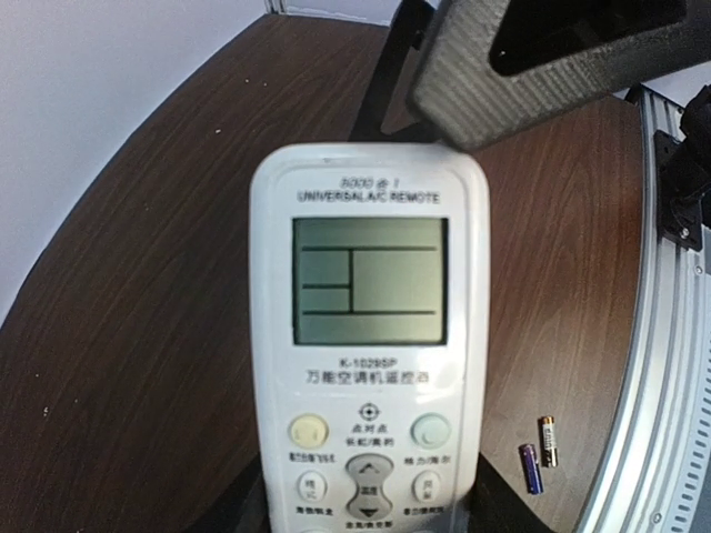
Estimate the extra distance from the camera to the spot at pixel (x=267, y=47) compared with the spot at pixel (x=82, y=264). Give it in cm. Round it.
The gap is 16 centimetres.
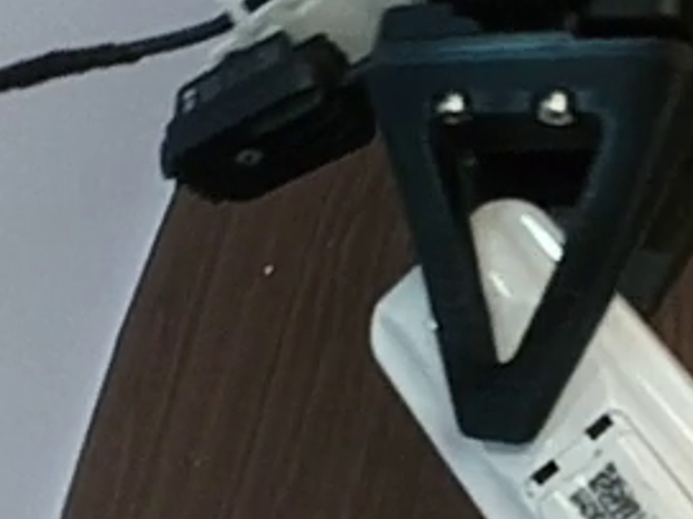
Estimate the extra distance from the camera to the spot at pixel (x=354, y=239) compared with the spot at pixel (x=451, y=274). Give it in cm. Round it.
The gap is 39 centimetres.
